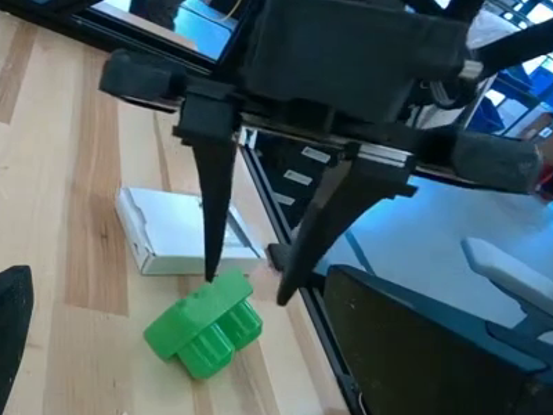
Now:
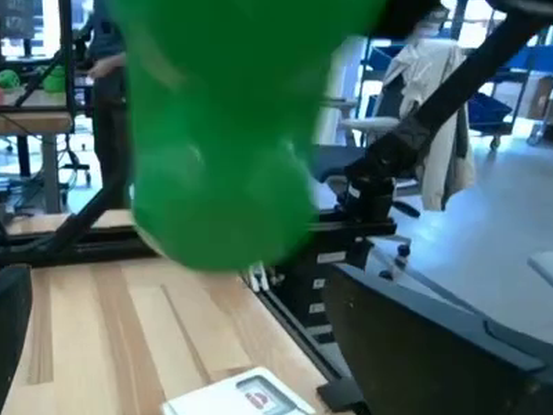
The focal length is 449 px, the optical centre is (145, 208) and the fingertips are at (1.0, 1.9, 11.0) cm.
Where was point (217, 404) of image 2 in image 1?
[176, 211]
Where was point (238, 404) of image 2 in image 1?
[196, 220]
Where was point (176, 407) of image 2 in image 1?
[134, 195]
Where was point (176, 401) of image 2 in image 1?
[136, 191]
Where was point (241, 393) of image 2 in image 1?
[201, 212]
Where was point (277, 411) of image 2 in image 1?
[231, 241]
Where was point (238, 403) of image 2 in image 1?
[196, 218]
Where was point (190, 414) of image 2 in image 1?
[145, 207]
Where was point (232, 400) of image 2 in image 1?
[191, 214]
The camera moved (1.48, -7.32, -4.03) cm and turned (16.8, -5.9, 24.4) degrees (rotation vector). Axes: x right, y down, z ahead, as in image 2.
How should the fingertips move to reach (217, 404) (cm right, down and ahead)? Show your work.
Same point in image 1: (176, 211)
Lens distortion: small
Without the rotation = (176, 211) rotated by (-16.8, 5.9, -24.4) degrees = (251, 319)
Disparity in y = 319 − 404 = -85 px
Pixels from centre = 319 − 208 = 111 px
Depth = (focal length × move down − pixels from centre × move ahead) ÷ disparity = (449 × (-7.32) − 111 × (-4.03)) ÷ (-85) = (-3286.68 − (-447.33)) ÷ (-85) = -2839.35 ÷ (-85) = 33.4 cm
Right of the camera = (x − centre x) × depth ÷ focal length = (217 − 145) × 33.4 ÷ 449 = 5.4 cm
Down from the camera = (y − centre y) × depth ÷ focal length = (404 − 208) × 33.4 ÷ 449 = 14.6 cm
Offset = (right, down, depth) − fingertips = (5.4, 14.6, 33.4) − (1.0, 1.9, 11.0) = (4.4, 12.7, 22.4) cm
Would closing now pinch that exact spot? no
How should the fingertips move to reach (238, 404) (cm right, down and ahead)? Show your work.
Same point in image 1: (196, 220)
Lens distortion: small
Without the rotation = (196, 220) rotated by (-16.8, 5.9, -24.4) degrees = (275, 320)
Disparity in y = 320 − 404 = -84 px
Pixels from centre = 320 − 208 = 112 px
Depth = (focal length × move down − pixels from centre × move ahead) ÷ disparity = (449 × (-7.32) − 112 × (-4.03)) ÷ (-84) = (-3286.68 − (-451.36)) ÷ (-84) = -2835.32 ÷ (-84) = 33.8 cm
Right of the camera = (x − centre x) × depth ÷ focal length = (238 − 145) × 33.8 ÷ 449 = 7.0 cm
Down from the camera = (y − centre y) × depth ÷ focal length = (404 − 208) × 33.8 ÷ 449 = 14.8 cm
Offset = (right, down, depth) − fingertips = (7.0, 14.8, 33.8) − (1.0, 1.9, 11.0) = (6.0, 12.9, 22.8) cm
Would closing now pinch that exact spot? no
